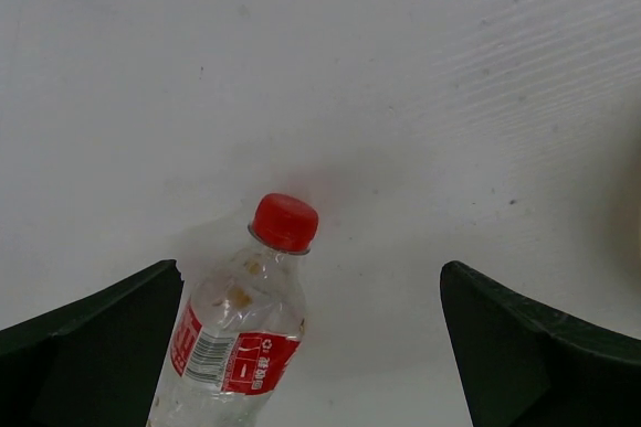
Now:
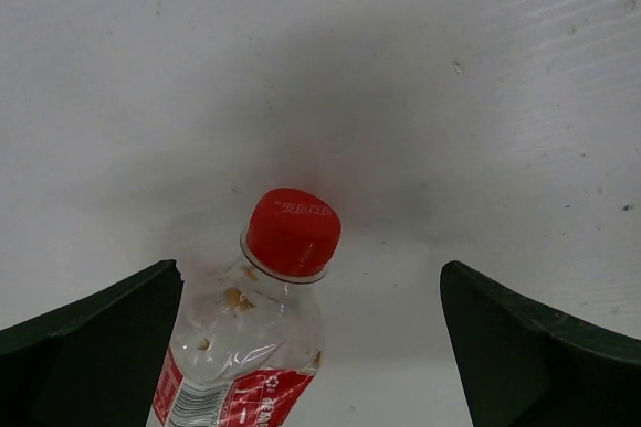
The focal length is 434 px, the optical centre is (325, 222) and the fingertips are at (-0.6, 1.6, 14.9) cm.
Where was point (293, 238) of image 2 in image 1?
[285, 219]
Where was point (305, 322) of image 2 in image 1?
[293, 290]
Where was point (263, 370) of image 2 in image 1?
[261, 332]
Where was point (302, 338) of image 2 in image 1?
[291, 302]
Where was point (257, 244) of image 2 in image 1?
[259, 226]
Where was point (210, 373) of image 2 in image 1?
[221, 323]
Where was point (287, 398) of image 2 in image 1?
[278, 360]
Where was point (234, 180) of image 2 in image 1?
[240, 194]
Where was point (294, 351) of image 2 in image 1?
[285, 314]
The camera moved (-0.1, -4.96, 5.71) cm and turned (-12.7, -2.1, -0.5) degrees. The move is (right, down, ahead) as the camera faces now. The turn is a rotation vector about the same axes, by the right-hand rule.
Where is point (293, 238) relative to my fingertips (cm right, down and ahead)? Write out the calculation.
In image 1: (285, 219)
Lens distortion: small
With the camera's turn undone = (285, 219) rotated by (12.7, 2.1, 0.5) degrees = (301, 121)
Parallax in y = 121 − 238 = -117 px
Pixels from centre = 121 − 222 = -101 px
Depth = (focal length × move down − pixels from centre × move ahead) ÷ parallax = (434 × (-4.96) − (-101) × 5.71) ÷ (-117) = (-2152.64 − (-576.71)) ÷ (-117) = -1575.93 ÷ (-117) = 13.5 cm
Right of the camera = (x − centre x) × depth ÷ focal length = (293 − 325) × 13.5 ÷ 434 = -1.0 cm
Down from the camera = (y − centre y) × depth ÷ focal length = (238 − 222) × 13.5 ÷ 434 = 0.5 cm
Offset = (right, down, depth) − fingertips = (-1.0, 0.5, 13.5) − (-0.6, 1.6, 14.9) = (-0.4, -1.1, -1.4) cm
Would closing now pinch that exact spot? no
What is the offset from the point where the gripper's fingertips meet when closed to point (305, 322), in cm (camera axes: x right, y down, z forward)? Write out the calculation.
In image 1: (293, 290)
Lens distortion: small
With the camera's turn undone = (293, 290) rotated by (12.7, 2.1, 0.5) degrees = (309, 193)
Parallax in y = 193 − 322 = -129 px
Pixels from centre = 193 − 222 = -29 px
Depth = (focal length × move down − pixels from centre × move ahead) ÷ parallax = (434 × (-4.96) − (-29) × 5.71) ÷ (-129) = (-2152.64 − (-165.59)) ÷ (-129) = -1987.05 ÷ (-129) = 15.4 cm
Right of the camera = (x − centre x) × depth ÷ focal length = (305 − 325) × 15.4 ÷ 434 = -0.7 cm
Down from the camera = (y − centre y) × depth ÷ focal length = (322 − 222) × 15.4 ÷ 434 = 3.5 cm
Offset = (right, down, depth) − fingertips = (-0.7, 3.5, 15.4) − (-0.6, 1.6, 14.9) = (-0.1, 1.9, 0.5) cm
Would closing now pinch that exact spot? maybe
